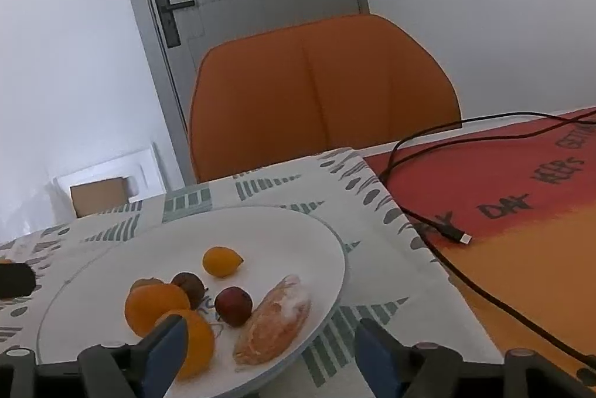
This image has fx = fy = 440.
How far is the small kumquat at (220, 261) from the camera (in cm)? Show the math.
Actual size: about 2.7 cm
Edge pixels: (206, 251), (236, 272)
Size in the image = sqrt((236 - 206)^2 + (272 - 251)^2) = 37 px
Depth = focal length * actual size / size in the image = 440 * 2.7 / 37 = 32.1 cm
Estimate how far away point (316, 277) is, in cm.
26.4
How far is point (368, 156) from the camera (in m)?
0.512
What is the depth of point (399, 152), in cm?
50.1
